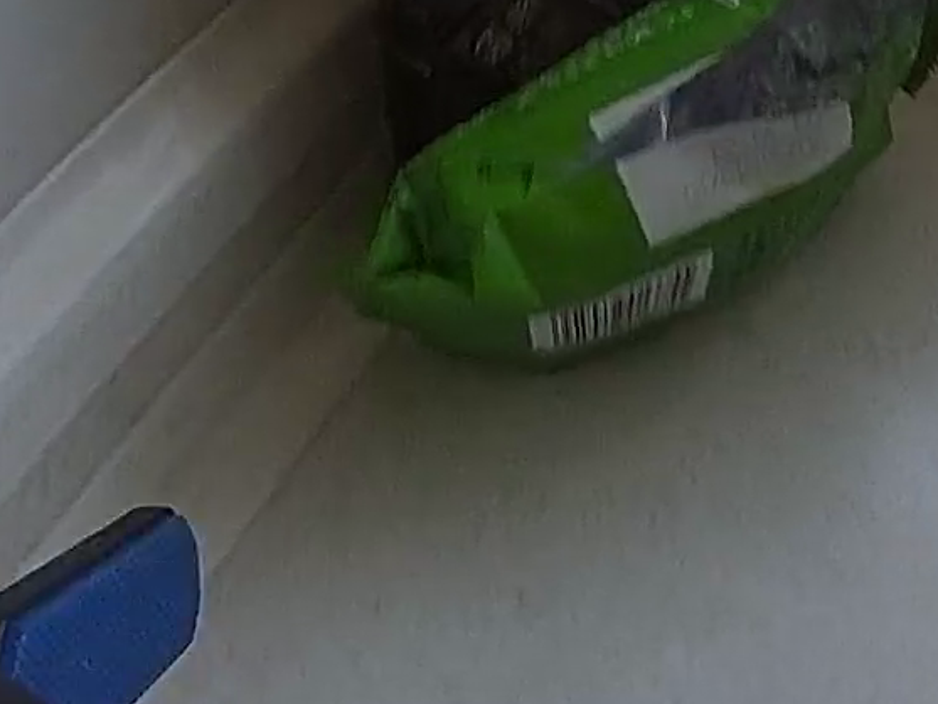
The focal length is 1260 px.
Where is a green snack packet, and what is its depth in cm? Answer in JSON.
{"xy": [691, 149], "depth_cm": 18.8}
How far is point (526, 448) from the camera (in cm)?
21.7
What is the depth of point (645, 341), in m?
0.23
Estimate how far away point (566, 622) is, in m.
0.19
